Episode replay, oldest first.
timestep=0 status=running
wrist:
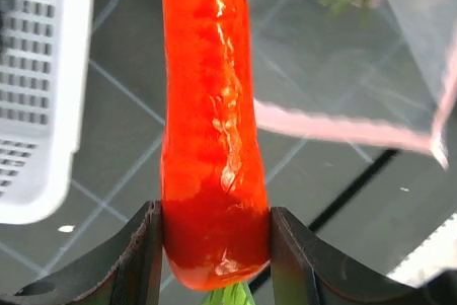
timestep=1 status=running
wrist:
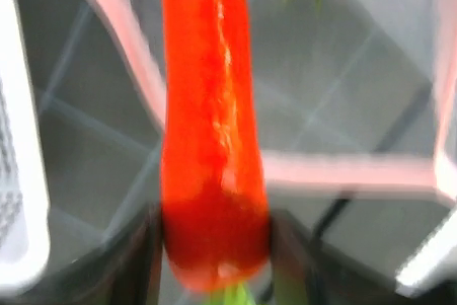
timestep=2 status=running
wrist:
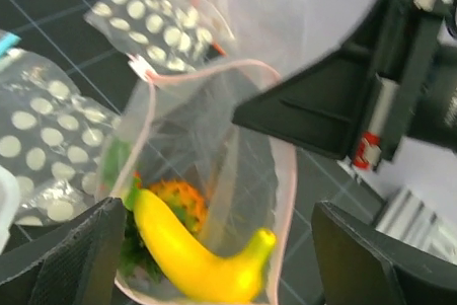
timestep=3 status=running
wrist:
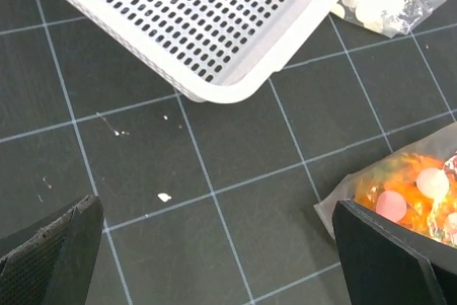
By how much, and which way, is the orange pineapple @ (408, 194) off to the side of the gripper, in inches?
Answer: Looks like 6.1 inches right.
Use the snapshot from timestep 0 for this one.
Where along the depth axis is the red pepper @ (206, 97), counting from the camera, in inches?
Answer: Estimated at 5.1 inches.
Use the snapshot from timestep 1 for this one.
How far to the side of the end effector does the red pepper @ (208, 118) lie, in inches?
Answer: 0.1 inches left, more or less.
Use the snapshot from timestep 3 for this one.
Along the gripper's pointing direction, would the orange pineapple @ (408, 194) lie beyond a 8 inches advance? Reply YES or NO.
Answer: NO.
